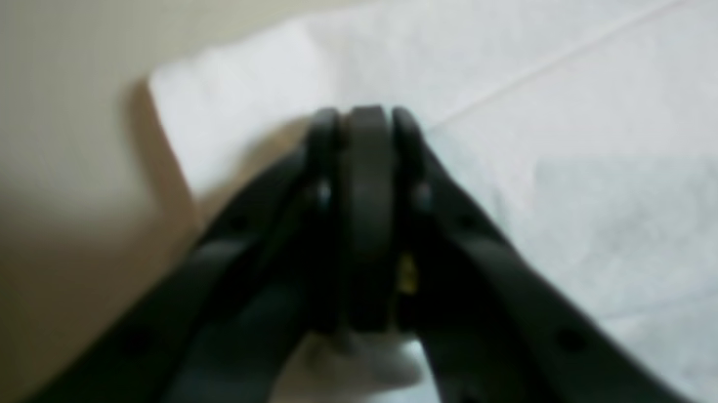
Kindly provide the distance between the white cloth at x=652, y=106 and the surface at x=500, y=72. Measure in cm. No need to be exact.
4 centimetres
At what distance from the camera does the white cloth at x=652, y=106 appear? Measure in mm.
131 millimetres
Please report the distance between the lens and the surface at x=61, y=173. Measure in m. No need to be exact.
0.14 metres
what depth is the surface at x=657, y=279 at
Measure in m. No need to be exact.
0.14 metres
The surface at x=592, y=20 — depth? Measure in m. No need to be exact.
0.13 metres
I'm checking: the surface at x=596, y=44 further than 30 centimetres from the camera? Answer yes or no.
no
